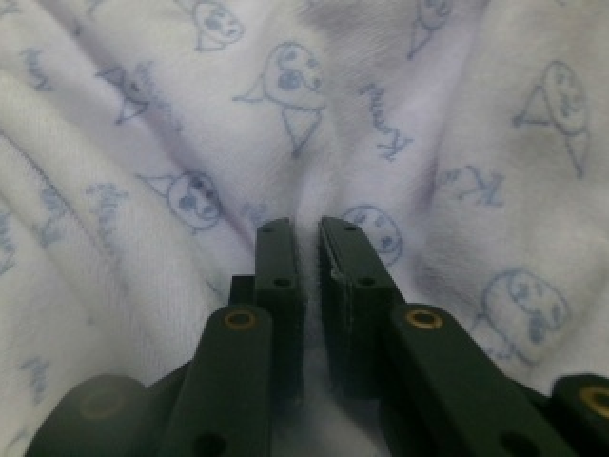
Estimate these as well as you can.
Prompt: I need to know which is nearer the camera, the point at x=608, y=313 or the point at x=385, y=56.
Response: The point at x=608, y=313 is in front.

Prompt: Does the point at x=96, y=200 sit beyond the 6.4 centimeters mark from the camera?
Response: yes

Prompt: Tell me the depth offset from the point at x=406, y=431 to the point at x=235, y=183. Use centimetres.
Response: 5.5 centimeters more distance.

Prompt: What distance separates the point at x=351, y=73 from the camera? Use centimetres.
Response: Roughly 14.0 centimeters.

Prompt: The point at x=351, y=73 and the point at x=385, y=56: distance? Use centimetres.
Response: Straight line: 1.3 centimeters.

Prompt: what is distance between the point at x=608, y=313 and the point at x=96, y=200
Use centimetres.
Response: Looks like 13.3 centimeters.

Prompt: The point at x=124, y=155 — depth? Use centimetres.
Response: Around 13.6 centimeters.

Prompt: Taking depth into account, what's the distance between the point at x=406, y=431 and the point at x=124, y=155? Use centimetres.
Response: Just about 11.8 centimeters.

